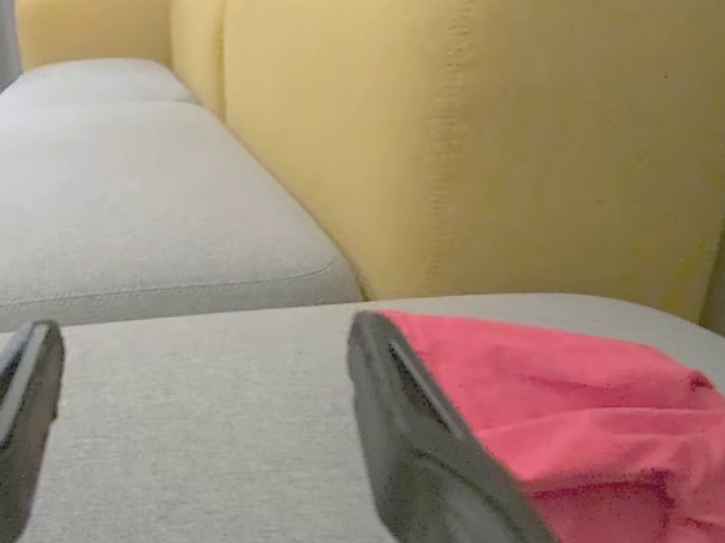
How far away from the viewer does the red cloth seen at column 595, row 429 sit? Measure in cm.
29.6 cm
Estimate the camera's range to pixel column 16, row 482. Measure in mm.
76 mm
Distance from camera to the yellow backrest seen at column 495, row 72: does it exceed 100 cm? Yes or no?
no
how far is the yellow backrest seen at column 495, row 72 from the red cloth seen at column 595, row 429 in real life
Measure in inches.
15.2 in
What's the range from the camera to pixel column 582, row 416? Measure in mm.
305 mm
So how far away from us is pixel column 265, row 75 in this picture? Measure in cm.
117.7 cm
